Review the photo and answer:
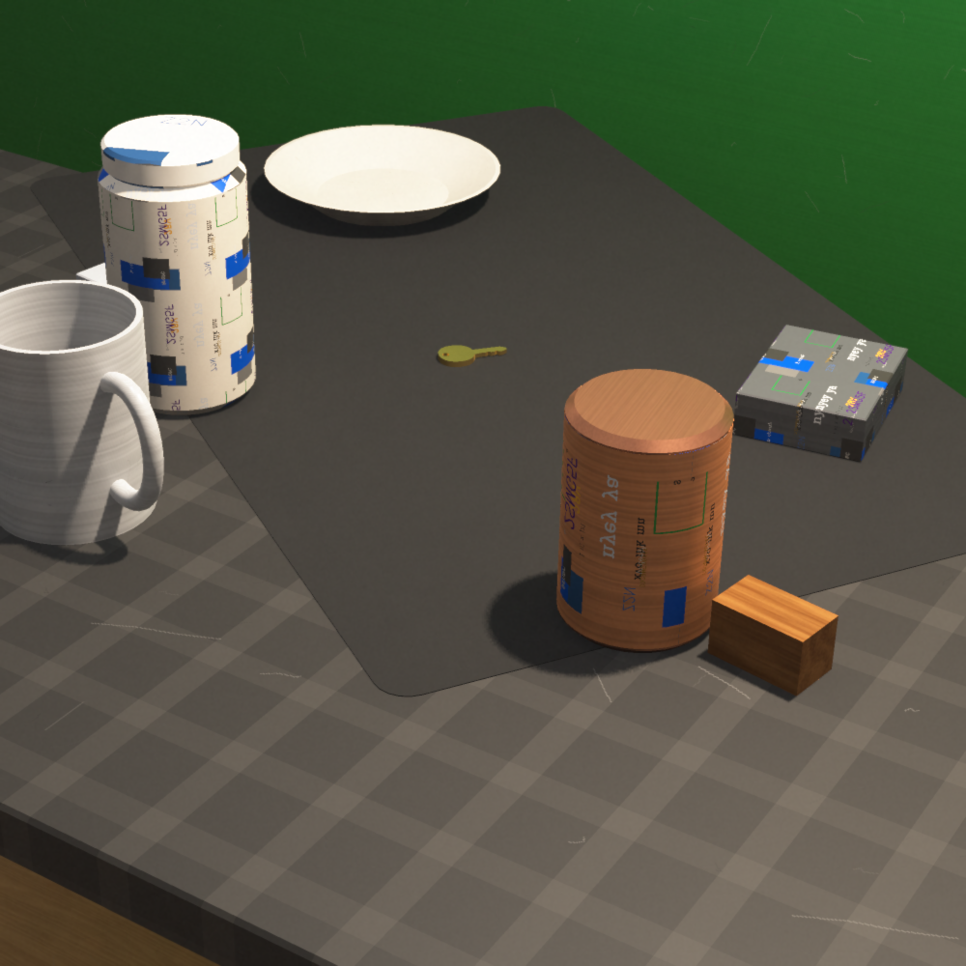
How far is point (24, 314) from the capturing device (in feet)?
3.260

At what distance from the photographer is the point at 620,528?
871 millimetres

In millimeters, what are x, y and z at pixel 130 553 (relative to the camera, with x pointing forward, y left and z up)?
(974, 170, -34)

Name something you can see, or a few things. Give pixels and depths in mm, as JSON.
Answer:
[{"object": "plate", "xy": [382, 173], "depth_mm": 1390}, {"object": "mug", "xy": [75, 413], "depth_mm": 945}]

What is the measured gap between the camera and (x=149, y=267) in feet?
3.424

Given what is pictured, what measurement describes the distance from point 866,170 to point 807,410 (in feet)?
1.473

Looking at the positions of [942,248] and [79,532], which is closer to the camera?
[79,532]

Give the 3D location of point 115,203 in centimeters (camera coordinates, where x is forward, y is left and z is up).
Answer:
(103.5, 18.9, 14.4)

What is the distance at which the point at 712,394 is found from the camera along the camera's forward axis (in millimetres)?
888

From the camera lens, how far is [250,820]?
2.638ft

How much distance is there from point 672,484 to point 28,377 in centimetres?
30.5

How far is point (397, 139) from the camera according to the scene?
1.410m

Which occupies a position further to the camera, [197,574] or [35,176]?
[35,176]

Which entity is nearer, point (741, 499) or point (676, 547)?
point (676, 547)

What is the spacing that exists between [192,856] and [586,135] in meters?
0.815

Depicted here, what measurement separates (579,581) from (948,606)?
182 mm

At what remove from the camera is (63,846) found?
0.797 meters

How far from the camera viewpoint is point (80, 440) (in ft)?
3.124
